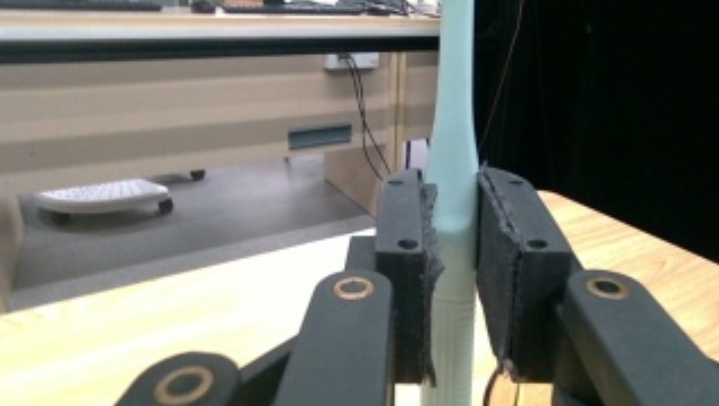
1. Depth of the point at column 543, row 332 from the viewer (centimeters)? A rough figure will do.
8 centimeters
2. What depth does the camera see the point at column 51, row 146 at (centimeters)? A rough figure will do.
126 centimeters
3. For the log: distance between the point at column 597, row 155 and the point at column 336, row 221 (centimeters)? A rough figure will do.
93 centimeters
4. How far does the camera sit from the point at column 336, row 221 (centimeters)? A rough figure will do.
185 centimeters
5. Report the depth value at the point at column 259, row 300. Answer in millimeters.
373 millimeters
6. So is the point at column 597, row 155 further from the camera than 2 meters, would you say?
no
